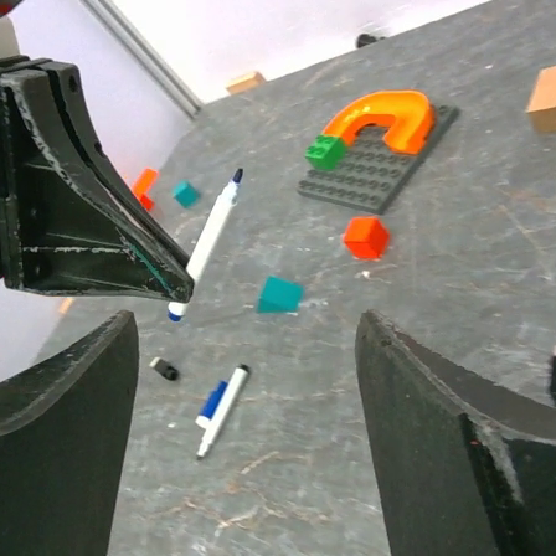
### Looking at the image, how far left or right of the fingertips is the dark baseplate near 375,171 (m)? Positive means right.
+0.118

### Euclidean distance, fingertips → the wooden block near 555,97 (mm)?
366

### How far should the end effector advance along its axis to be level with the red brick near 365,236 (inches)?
8.3

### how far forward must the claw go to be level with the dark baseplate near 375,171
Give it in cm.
30.5

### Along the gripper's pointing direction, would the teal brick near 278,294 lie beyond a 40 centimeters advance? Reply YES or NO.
NO

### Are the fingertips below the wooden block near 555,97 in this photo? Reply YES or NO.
YES

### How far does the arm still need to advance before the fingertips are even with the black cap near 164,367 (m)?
0.171

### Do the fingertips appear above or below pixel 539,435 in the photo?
above

